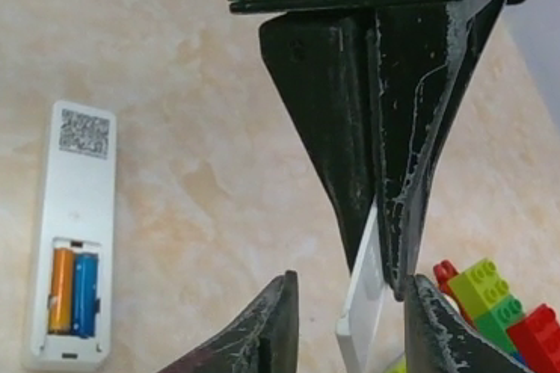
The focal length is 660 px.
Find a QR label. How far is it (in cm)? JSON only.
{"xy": [86, 130], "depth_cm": 36.0}
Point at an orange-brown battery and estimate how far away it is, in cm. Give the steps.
Location: (64, 258)
Edge pixels: (59, 332), (62, 249)
Apparent size = sqrt((62 - 59)**2 + (332 - 249)**2) = 83 px
Physical size ~ 4.1 cm
Distance = focal length * physical size / apparent size = 660 * 4.1 / 83 = 32.6 cm
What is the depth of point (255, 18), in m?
0.534
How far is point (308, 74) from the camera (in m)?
0.166
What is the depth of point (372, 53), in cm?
16.2
